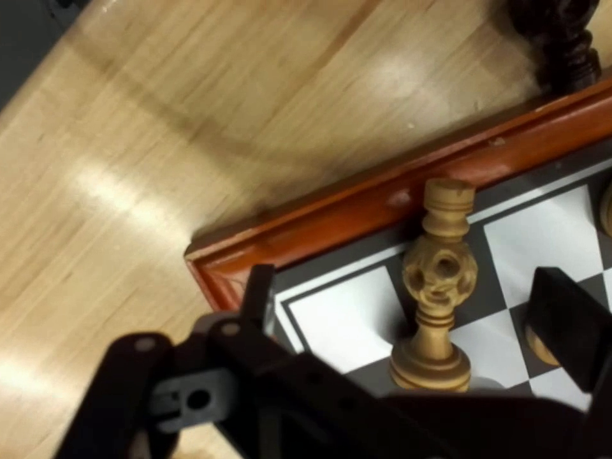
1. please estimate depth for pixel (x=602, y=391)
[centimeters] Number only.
9
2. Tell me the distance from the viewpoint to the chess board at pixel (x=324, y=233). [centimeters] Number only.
17
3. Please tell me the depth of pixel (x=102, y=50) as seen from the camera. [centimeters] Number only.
16
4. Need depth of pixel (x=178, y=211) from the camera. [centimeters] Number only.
18
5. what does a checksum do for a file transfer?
It lets you check whether the data got corrupted or changed along the way.
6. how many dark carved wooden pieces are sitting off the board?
There's one, at the top right.
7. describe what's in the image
A wrist or gripper camera view of a light wood surface with a red-brown framed black and white chess board, a carved light wood chess piece on it, a dark carved piece off the board, and black gripper parts at the bottom.
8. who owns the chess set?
Can't tell who owns it from the photo.
